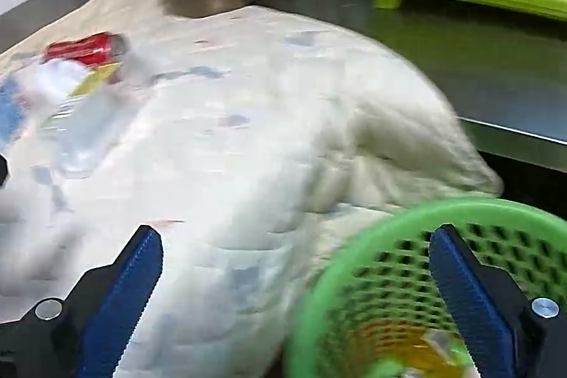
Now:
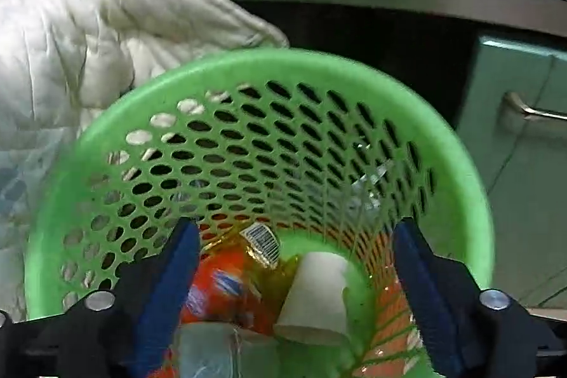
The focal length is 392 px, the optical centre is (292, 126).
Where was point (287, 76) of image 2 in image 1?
[511, 224]
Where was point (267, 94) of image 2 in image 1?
[489, 234]
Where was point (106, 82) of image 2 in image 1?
[335, 192]
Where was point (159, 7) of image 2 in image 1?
[405, 140]
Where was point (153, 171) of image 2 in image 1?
[380, 284]
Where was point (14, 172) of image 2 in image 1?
[258, 270]
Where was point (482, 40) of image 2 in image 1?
out of view
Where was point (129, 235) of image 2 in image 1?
[343, 335]
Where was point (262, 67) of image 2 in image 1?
[494, 214]
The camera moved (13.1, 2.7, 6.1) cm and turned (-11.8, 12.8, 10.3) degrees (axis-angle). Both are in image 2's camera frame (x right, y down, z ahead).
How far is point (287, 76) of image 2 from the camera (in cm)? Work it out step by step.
Match in image 1: (511, 224)
Lens distortion: too large to triangulate
Estimated depth ≈ 28.5 cm
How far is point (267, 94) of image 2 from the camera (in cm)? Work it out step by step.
Match in image 1: (489, 234)
Lens distortion: too large to triangulate
Estimated depth ≈ 29.7 cm
